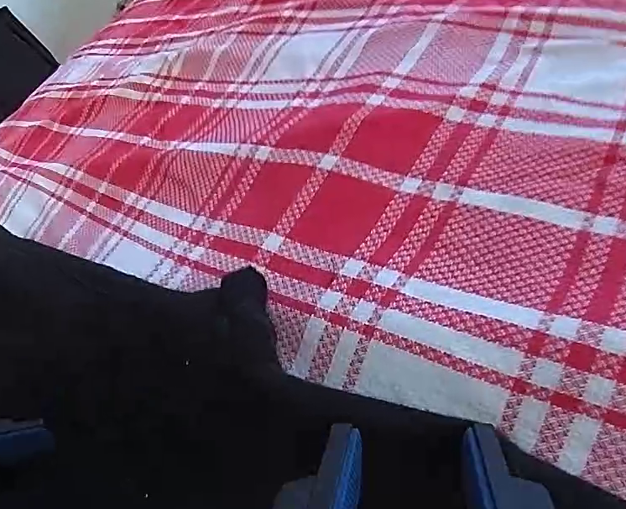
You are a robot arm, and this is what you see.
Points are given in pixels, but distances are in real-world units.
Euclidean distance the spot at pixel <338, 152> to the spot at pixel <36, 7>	220 cm
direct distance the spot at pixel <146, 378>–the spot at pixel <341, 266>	8 cm
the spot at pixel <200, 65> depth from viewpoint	35 cm
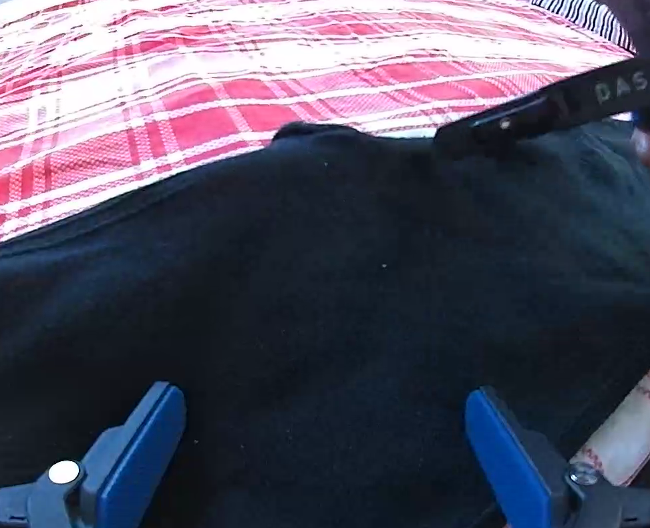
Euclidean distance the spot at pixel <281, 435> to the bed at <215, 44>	32 cm
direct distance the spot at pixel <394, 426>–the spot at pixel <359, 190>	9 cm
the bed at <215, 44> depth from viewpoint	31 cm
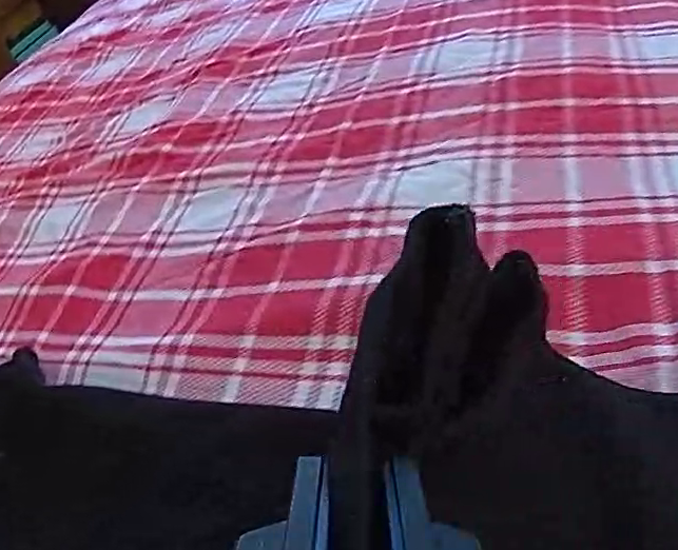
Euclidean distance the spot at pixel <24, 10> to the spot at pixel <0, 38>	27 cm
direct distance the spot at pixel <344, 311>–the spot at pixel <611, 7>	39 cm
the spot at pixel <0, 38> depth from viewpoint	195 cm
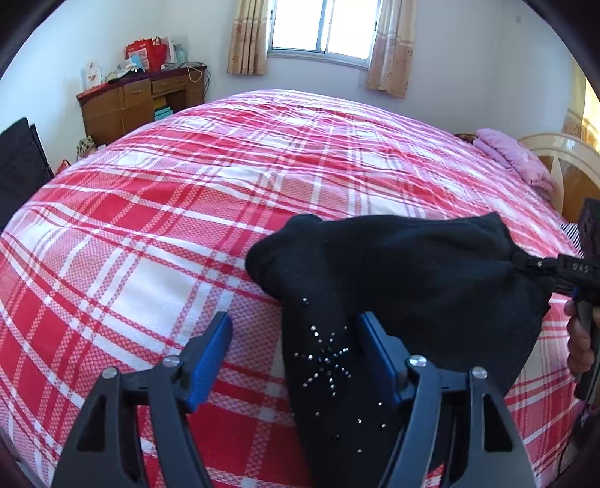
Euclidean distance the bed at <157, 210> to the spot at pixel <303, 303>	15 cm
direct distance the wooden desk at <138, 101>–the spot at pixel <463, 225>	185 cm
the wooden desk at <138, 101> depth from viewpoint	105 cm
